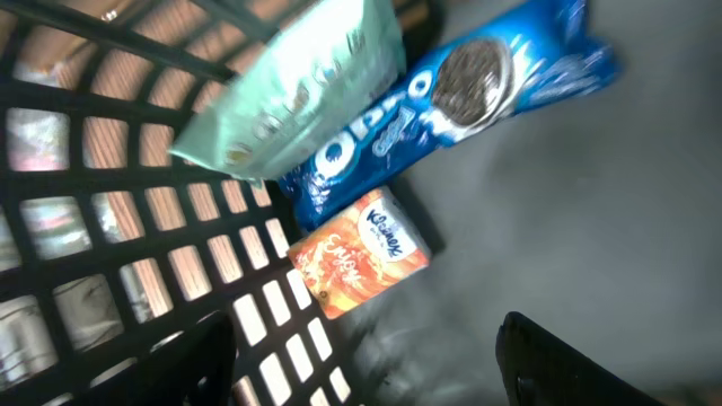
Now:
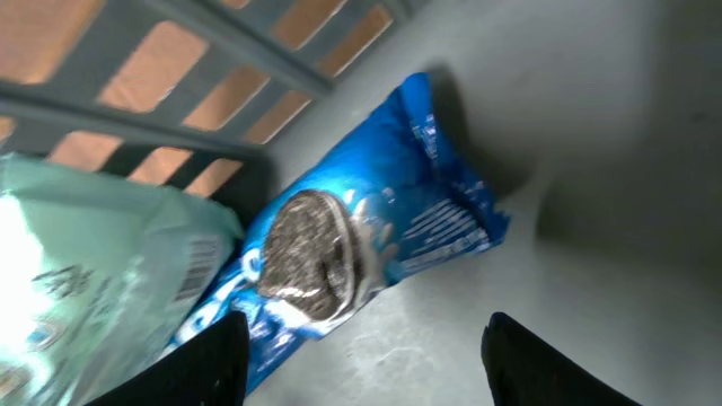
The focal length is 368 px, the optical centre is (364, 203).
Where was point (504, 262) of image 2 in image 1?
[587, 116]
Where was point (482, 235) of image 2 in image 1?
[595, 79]
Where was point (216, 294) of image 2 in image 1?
[384, 104]
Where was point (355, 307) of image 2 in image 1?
[488, 122]
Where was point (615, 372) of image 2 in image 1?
[638, 195]
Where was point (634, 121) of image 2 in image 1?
[706, 32]
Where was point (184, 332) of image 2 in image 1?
[355, 126]
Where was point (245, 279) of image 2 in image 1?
[408, 96]
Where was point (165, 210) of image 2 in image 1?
[395, 23]
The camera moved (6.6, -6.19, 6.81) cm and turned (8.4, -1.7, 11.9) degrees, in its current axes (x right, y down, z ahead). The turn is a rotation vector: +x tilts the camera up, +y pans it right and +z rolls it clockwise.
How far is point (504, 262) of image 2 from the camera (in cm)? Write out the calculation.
Same point in image 1: (587, 116)
Lens distortion: small
With the camera's turn undone = (587, 116) rotated by (-8.4, 1.7, -11.9) degrees = (578, 126)
Shift in y = 126 - 262 = -136 px
Pixels from centre = 126 - 203 = -77 px
Depth = (focal length * move down - pixels from centre * move ahead) / shift = (368 * (-6.19) - (-77) * 6.81) / (-136) = (-2277.92 - (-524.37)) / (-136) = -1753.55 / (-136) = 12.9 cm
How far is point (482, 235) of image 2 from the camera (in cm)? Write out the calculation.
Same point in image 1: (595, 79)
Lens distortion: small
With the camera's turn undone = (595, 79) rotated by (-8.4, 1.7, -11.9) degrees = (575, 91)
Shift in y = 91 - 235 = -144 px
Pixels from centre = 91 - 203 = -112 px
Depth = (focal length * move down - pixels from centre * move ahead) / shift = (368 * (-6.19) - (-112) * 6.81) / (-144) = (-2277.92 - (-762.72)) / (-144) = -1515.2 / (-144) = 10.5 cm
